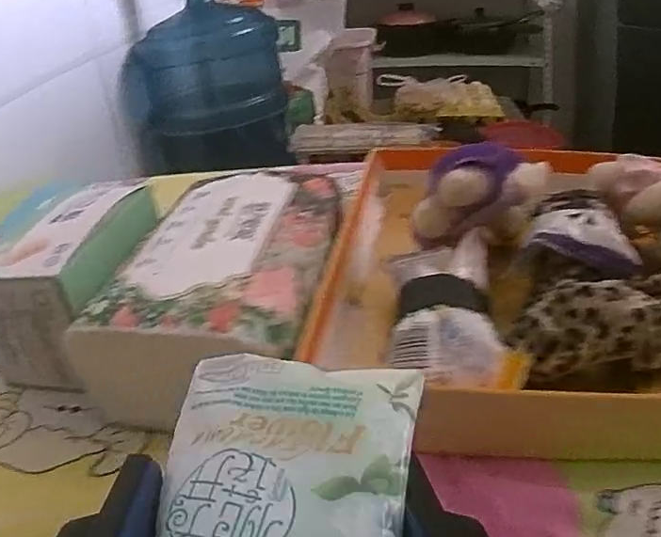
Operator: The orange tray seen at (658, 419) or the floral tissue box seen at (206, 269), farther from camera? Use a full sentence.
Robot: In this photo, of the orange tray seen at (658, 419) and the floral tissue box seen at (206, 269), the more distant one is the floral tissue box.
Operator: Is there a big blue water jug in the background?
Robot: Yes, there is a big blue water jug in the background.
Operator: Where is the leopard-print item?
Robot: in the orange-rimmed box
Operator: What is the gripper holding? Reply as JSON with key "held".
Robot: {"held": "pale green and white packet"}
